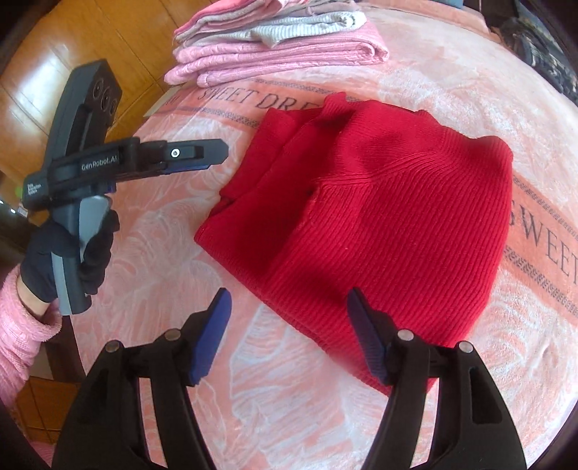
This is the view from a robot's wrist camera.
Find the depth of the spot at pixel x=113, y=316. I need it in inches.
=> Looks like 9.0 in.
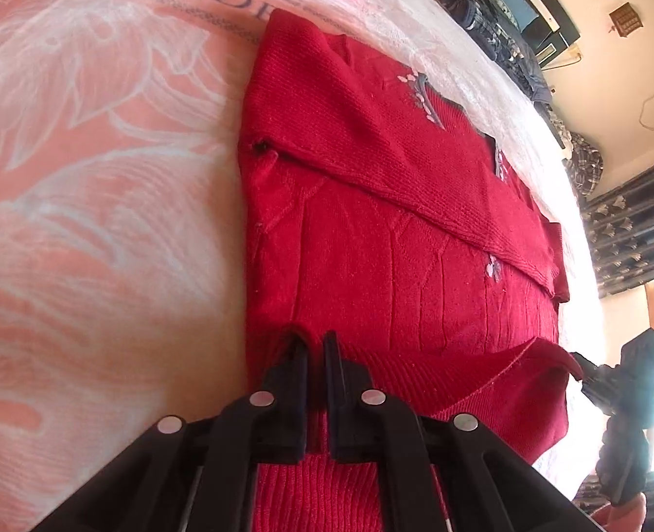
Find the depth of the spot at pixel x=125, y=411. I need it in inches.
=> Looks like 3.4 in.
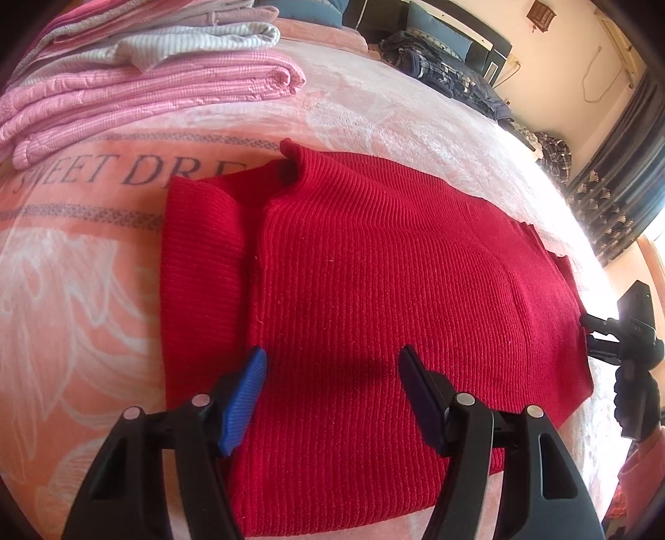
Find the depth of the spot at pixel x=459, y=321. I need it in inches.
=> Looks like 5.9 in.
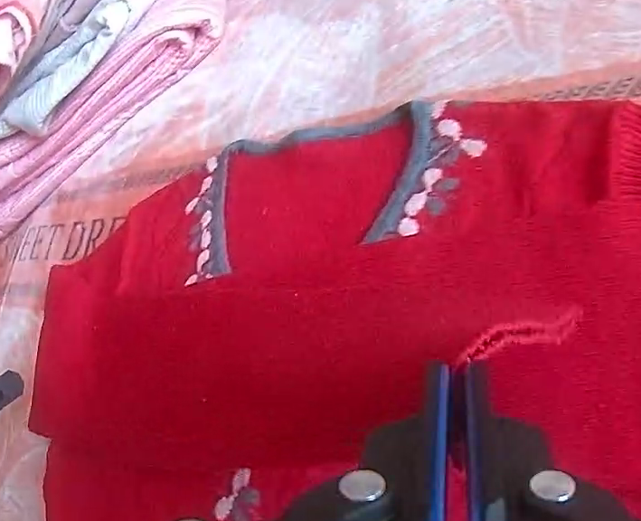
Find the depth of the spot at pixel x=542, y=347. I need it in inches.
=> Looks like 7.5 in.
